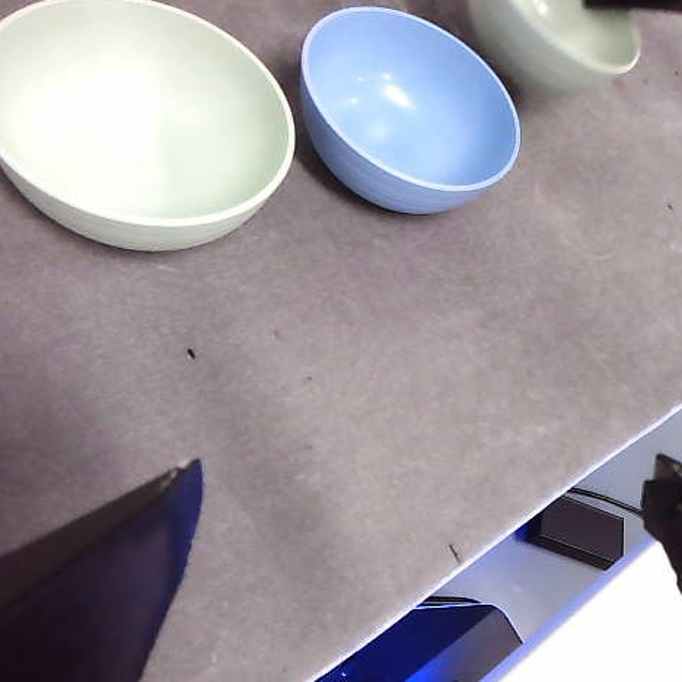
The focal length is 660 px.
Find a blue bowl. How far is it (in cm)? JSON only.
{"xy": [411, 120], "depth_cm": 44.1}
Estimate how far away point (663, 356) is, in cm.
45.1
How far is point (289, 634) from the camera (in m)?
0.276
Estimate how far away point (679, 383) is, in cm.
44.4
